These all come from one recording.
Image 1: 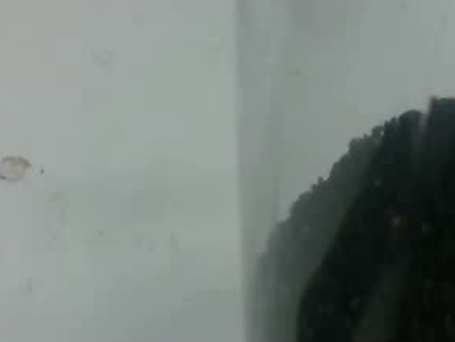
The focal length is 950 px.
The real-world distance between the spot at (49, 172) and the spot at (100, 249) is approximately 0.04 meters.
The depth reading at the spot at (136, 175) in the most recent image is 0.33 meters.
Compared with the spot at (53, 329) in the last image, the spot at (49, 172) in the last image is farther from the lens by 0.05 meters.
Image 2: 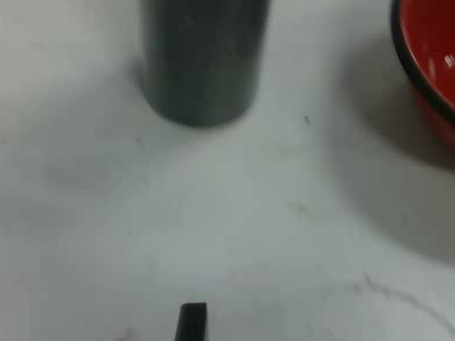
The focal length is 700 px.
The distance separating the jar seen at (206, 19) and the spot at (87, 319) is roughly 0.14 meters.
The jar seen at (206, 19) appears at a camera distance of 0.31 meters.
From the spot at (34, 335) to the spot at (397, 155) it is 0.20 meters.
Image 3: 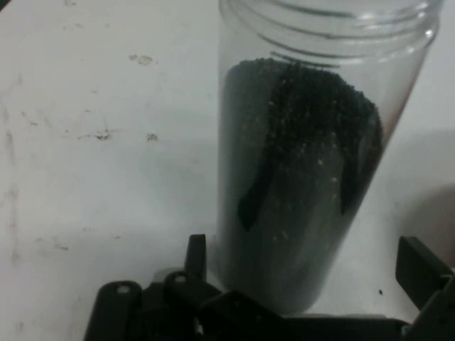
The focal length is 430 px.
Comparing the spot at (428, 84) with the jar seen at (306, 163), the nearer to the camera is the jar seen at (306, 163).
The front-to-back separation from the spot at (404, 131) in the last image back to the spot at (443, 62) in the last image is 0.06 meters.
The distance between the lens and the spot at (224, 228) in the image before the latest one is 0.34 meters.
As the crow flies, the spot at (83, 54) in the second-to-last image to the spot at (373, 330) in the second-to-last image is 0.21 meters.
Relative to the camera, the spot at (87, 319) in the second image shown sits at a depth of 0.32 meters.
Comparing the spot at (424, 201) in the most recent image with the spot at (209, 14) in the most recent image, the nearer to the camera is the spot at (424, 201) in the most recent image.
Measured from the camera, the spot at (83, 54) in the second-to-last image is 0.39 meters away.
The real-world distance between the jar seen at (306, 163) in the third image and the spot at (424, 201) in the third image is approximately 0.17 meters.
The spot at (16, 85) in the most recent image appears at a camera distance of 0.34 meters.
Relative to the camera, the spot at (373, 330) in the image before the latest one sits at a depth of 0.32 meters.
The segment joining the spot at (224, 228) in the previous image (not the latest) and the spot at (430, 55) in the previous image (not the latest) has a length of 0.16 meters.
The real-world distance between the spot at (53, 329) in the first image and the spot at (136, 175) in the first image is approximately 0.07 meters.
